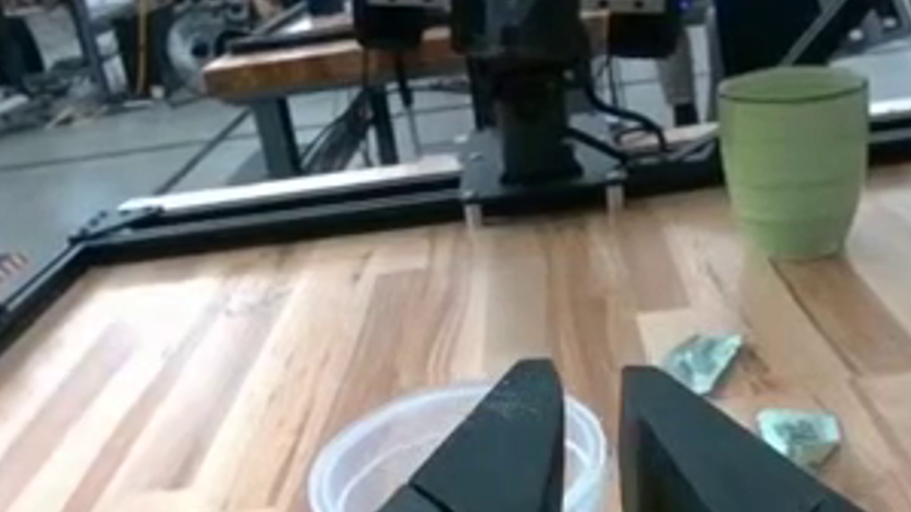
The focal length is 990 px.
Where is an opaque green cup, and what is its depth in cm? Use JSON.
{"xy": [790, 105], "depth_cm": 56.6}
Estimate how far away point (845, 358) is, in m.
0.490
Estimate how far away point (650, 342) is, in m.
0.533
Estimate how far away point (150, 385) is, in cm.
57.2
